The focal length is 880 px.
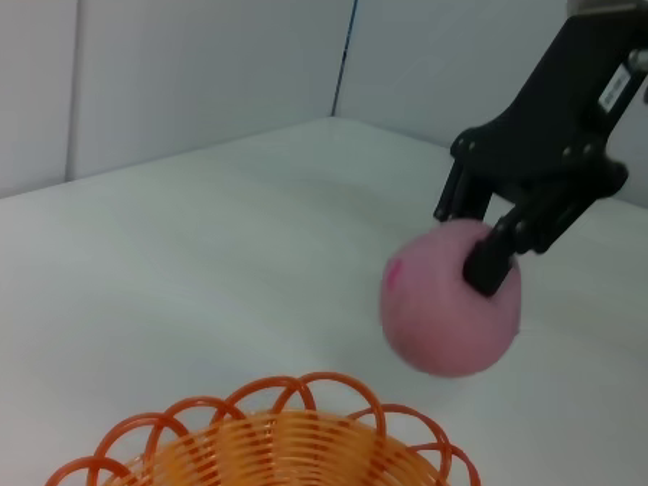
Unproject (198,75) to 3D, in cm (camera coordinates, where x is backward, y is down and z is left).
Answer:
(-69.9, -13.3, 10.0)

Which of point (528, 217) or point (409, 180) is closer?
point (528, 217)

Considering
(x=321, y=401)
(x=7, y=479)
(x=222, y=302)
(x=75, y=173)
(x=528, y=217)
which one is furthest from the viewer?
(x=75, y=173)

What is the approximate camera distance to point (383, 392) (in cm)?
43.5

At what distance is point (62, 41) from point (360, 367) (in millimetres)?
290

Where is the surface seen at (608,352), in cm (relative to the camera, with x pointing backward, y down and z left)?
(-52.4, 6.4, -16.5)

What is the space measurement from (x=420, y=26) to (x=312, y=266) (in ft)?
1.272

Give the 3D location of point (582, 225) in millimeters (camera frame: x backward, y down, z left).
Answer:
(-738, -14, -211)

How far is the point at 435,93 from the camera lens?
0.876m

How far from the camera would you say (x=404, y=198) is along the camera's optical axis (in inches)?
28.38

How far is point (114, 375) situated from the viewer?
1.331 feet

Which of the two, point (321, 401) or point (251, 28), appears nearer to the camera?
point (321, 401)

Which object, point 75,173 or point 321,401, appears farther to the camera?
point 75,173

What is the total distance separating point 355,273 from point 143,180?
19.0 cm

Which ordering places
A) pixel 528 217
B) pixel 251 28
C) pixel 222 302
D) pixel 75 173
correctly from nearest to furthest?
pixel 528 217 → pixel 222 302 → pixel 75 173 → pixel 251 28

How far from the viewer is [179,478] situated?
310mm

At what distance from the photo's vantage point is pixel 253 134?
2.639 ft

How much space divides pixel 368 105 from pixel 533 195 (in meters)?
0.548

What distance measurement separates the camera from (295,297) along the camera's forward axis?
51.5 cm

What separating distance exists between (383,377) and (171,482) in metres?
0.167

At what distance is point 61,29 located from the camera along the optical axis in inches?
22.00

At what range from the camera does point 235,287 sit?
0.512 meters

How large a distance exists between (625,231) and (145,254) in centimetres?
41.4
